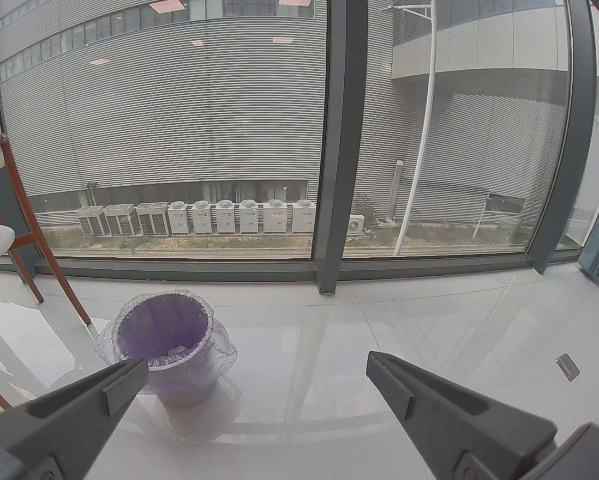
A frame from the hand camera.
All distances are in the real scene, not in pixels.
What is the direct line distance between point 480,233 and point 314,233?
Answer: Roughly 90.3 cm in a straight line.
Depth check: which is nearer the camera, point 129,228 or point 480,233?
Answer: Point 129,228, it seems.
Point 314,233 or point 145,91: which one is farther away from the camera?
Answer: The more distant is point 314,233.
